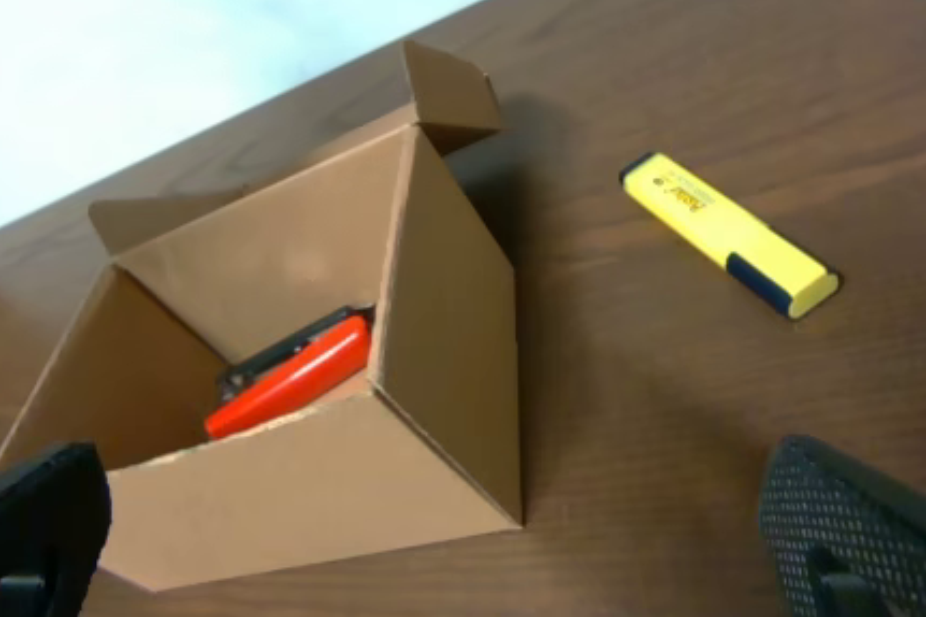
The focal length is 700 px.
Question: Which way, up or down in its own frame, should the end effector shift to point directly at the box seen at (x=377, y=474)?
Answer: Down

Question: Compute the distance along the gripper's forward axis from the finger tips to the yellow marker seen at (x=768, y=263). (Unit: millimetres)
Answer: 159 millimetres

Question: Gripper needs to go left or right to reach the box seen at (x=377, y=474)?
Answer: Left

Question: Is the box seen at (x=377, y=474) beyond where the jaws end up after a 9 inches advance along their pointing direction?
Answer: No

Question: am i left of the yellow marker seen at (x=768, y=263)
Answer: Yes

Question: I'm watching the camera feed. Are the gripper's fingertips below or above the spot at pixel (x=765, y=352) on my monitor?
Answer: Below

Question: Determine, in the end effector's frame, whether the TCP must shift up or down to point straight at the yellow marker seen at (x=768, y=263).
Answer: Down

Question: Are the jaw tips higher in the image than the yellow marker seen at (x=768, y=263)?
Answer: No

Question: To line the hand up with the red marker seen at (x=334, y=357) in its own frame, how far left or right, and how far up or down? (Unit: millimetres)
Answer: Left by 47 millimetres; down by 128 millimetres

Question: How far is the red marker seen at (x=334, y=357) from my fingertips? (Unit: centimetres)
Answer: 25.7 centimetres

